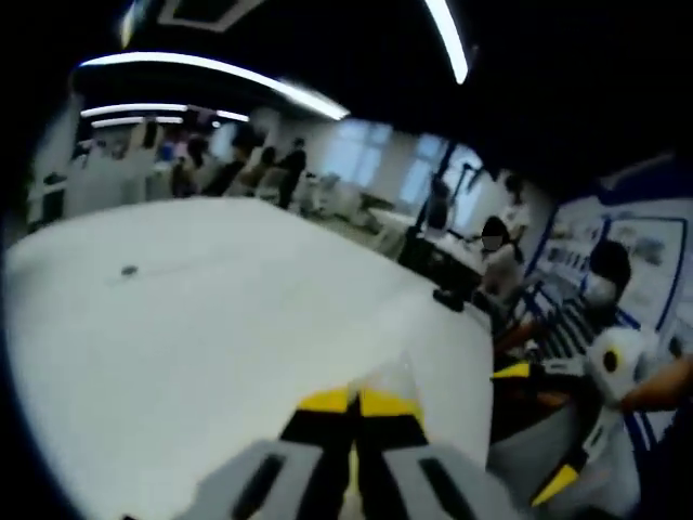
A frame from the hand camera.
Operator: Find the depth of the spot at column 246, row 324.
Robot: Approximately 28.0 cm.
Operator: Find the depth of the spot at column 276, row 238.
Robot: Approximately 59.7 cm.
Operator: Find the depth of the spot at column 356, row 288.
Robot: Approximately 48.8 cm.
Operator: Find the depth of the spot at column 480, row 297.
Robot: Approximately 133.9 cm.
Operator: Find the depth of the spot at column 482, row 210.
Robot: Approximately 349.4 cm.
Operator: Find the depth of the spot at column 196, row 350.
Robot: Approximately 20.8 cm.
